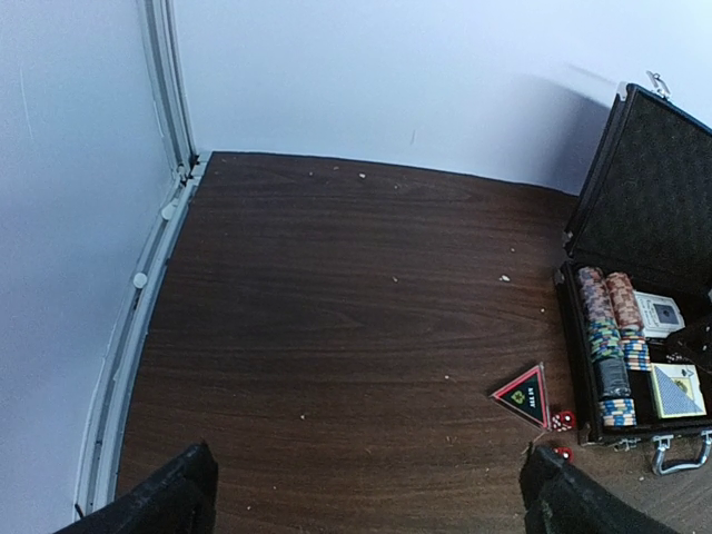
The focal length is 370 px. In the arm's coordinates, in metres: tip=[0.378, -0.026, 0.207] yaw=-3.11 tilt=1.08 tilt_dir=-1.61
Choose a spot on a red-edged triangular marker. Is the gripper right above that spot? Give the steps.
Red-edged triangular marker: pixel (523, 395)
Spot straight below the gripper: (331, 502)
Error right in the image ≈ 0.172 m
Error up in the image ≈ 0.091 m
Image right, in the arm's axes = (cos(yaw), sin(yaw)) = (cos(-3.11), sin(-3.11)) = (-1.000, -0.032)
Image up, in the arm's axes = (-sin(yaw), cos(yaw)) = (0.032, -1.000)
Move = error right · image right + error up · image up = 0.172 · (-1.000, -0.032) + 0.091 · (0.032, -1.000) = (-0.169, -0.097) m
New position = tip + move = (0.378, -0.026) + (-0.169, -0.097) = (0.209, -0.123) m
Distance to move = √((-0.169)² + (-0.097)²) = 0.195 m
Lined up (within 0.02 m)? 0.195 ≥ 0.02, so no
